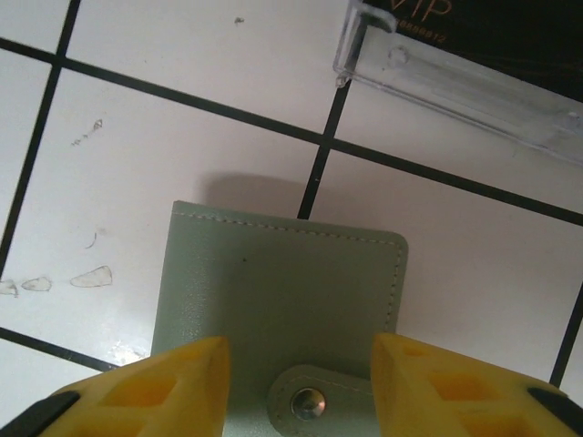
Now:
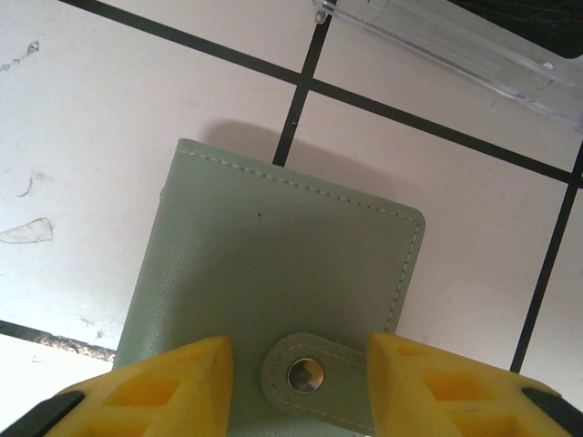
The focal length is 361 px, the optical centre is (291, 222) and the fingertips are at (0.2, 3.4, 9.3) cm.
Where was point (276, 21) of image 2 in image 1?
[300, 88]
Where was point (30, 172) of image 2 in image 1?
[95, 228]
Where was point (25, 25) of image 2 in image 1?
[92, 106]
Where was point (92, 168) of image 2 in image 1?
[143, 223]
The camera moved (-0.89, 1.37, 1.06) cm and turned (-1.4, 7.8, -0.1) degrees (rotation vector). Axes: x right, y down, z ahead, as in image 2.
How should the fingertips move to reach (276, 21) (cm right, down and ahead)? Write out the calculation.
Same point in image 1: (300, 88)
Lens distortion: small
Corrected for the turn = (300, 88) rotated by (1.4, -7.8, 0.1) degrees = (251, 77)
Parallax in y = 77 − 21 = 56 px
Pixels from centre = 77 − 222 = -145 px
Depth = (focal length × move down − pixels from centre × move ahead) ÷ parallax = (361 × 1.37 − (-145) × 1.06) ÷ 56 = (494.57 − (-153.7)) ÷ 56 = 648.27 ÷ 56 = 11.6 cm
Right of the camera = (x − centre x) × depth ÷ focal length = (276 − 291) × 11.6 ÷ 361 = -0.5 cm
Down from the camera = (y − centre y) × depth ÷ focal length = (21 − 222) × 11.6 ÷ 361 = -6.5 cm
Offset = (right, down, depth) − fingertips = (-0.5, -6.5, 11.6) − (0.2, 3.4, 9.3) = (-0.7, -9.9, 2.3) cm
Between the fingers? no
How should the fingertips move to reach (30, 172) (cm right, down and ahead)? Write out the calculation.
Same point in image 1: (95, 228)
Lens distortion: small
Corrected for the turn = (95, 228) rotated by (1.4, -7.8, 0.1) degrees = (26, 219)
Parallax in y = 219 − 172 = 47 px
Pixels from centre = 219 − 222 = -3 px
Depth = (focal length × move down − pixels from centre × move ahead) ÷ parallax = (361 × 1.37 − (-3) × 1.06) ÷ 47 = (494.57 − (-3.18)) ÷ 47 = 497.75 ÷ 47 = 10.6 cm
Right of the camera = (x − centre x) × depth ÷ focal length = (30 − 291) × 10.6 ÷ 361 = -7.7 cm
Down from the camera = (y − centre y) × depth ÷ focal length = (172 − 222) × 10.6 ÷ 361 = -1.5 cm
Offset = (right, down, depth) − fingertips = (-7.7, -1.5, 10.6) − (0.2, 3.4, 9.3) = (-7.9, -4.9, 1.3) cm
Between the fingers? no
